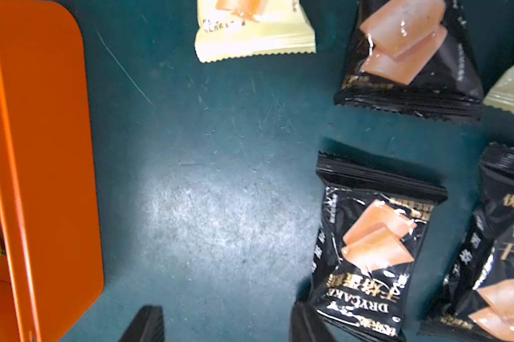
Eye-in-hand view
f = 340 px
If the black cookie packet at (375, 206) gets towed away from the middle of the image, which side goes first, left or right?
right
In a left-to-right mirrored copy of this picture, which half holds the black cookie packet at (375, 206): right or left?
left
